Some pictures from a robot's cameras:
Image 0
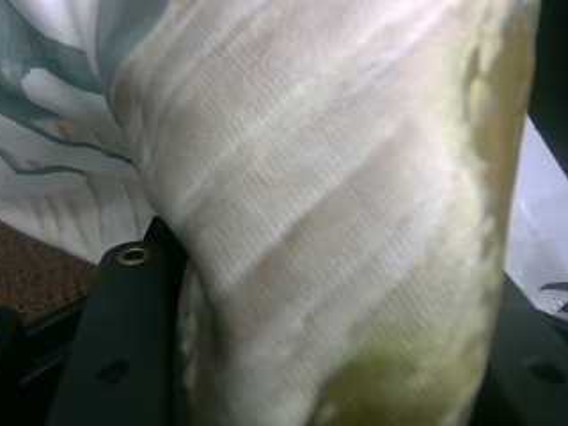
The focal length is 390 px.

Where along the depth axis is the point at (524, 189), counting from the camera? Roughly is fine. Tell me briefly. About 56 centimetres from the camera.
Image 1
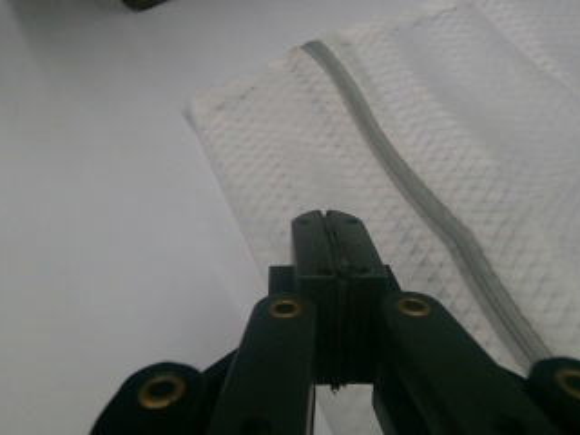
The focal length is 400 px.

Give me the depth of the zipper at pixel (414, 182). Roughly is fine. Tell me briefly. I'd say 19 centimetres.
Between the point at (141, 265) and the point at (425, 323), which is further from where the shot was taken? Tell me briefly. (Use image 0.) The point at (141, 265) is the more distant one.
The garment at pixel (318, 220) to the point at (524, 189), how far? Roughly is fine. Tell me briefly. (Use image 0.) Approximately 60 centimetres.
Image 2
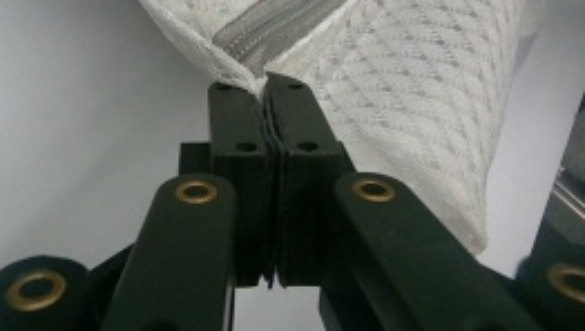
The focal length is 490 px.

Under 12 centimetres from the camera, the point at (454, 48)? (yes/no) No.
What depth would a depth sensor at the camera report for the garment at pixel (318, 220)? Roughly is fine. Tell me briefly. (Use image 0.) 6 centimetres or so.
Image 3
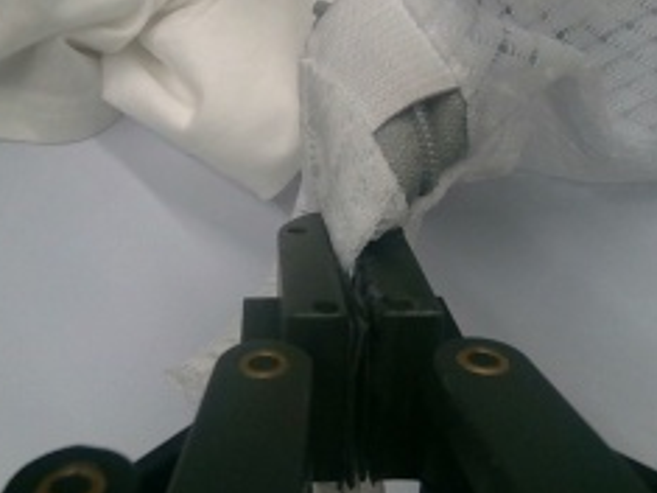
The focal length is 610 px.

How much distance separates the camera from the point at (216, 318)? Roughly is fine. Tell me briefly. Around 18 centimetres.
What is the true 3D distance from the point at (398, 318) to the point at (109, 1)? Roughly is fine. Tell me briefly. Straight line: 15 centimetres.
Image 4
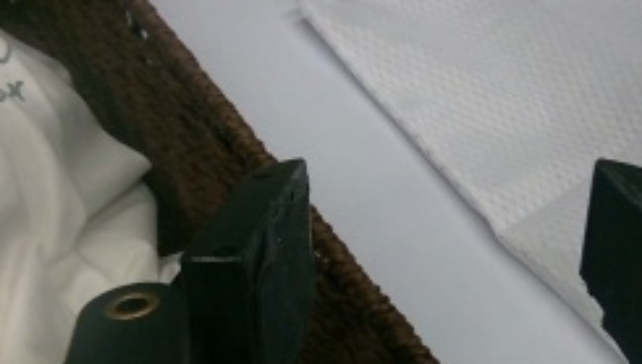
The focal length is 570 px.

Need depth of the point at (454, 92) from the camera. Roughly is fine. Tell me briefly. Approximately 35 centimetres.
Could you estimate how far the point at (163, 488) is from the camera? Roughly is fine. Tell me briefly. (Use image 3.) It's about 6 centimetres away.
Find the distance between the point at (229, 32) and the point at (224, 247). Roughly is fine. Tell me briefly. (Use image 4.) ~31 centimetres
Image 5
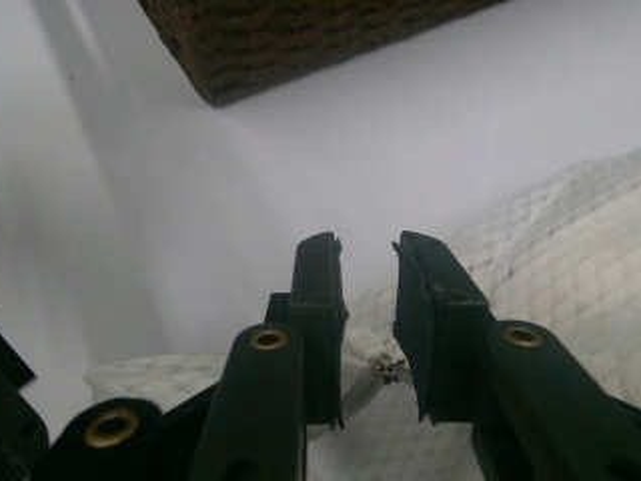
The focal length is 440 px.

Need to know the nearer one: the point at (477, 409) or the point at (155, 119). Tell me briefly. The nearer one is the point at (477, 409).
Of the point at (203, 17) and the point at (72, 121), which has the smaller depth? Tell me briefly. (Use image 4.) That would be the point at (72, 121).
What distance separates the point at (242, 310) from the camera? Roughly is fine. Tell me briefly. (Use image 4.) 8 centimetres from the camera.
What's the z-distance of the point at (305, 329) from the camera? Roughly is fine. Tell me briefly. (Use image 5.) I'd estimate 7 centimetres.
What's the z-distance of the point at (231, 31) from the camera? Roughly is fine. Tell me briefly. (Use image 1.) It's roughly 25 centimetres from the lens.
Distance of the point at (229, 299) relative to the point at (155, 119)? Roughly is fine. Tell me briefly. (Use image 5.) Estimated: 12 centimetres.
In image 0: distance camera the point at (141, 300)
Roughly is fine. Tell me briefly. About 7 centimetres from the camera.
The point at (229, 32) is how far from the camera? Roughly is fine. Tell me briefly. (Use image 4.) That's 37 centimetres.
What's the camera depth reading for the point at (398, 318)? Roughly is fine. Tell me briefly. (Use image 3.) 8 centimetres from the camera.
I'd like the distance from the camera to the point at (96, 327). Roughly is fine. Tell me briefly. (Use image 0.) The point at (96, 327) sits about 6 centimetres away.
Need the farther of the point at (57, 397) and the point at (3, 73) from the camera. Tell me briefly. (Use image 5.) The point at (3, 73) is the more distant one.
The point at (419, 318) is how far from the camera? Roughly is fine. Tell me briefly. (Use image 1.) That's 7 centimetres.
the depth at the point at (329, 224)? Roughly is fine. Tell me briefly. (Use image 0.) I'd say 6 centimetres.
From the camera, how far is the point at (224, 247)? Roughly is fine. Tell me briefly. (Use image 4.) About 8 centimetres from the camera.
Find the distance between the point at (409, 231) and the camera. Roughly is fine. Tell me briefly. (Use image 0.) That's 6 centimetres.
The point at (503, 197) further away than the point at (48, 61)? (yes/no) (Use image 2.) Yes.
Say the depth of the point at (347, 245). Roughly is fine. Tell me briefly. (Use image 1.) 9 centimetres from the camera.
